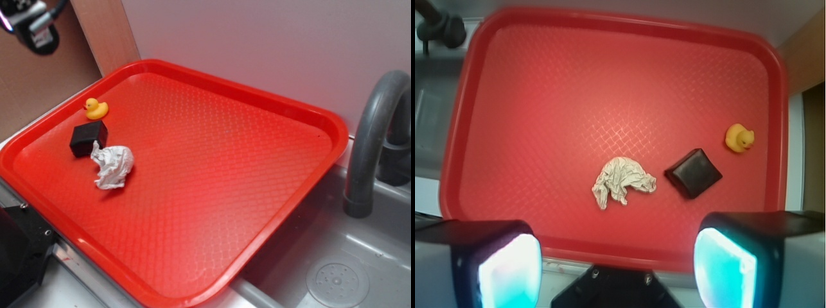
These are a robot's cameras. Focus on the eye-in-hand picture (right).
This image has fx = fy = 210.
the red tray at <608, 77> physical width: 0.464 meters
